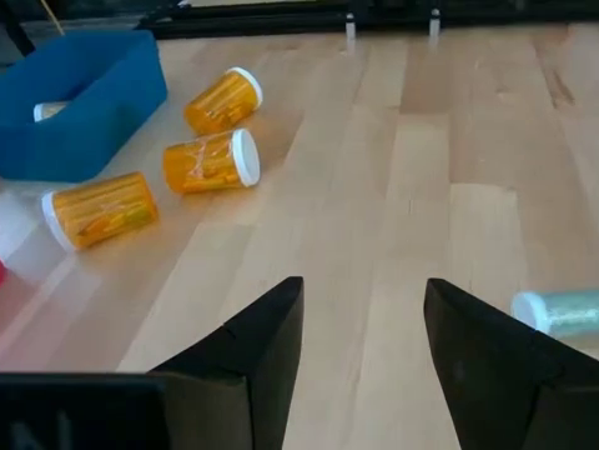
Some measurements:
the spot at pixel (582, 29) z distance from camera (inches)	19
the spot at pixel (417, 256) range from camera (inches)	11
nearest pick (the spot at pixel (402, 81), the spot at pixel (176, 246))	spot at pixel (176, 246)
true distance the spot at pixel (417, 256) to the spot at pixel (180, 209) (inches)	8
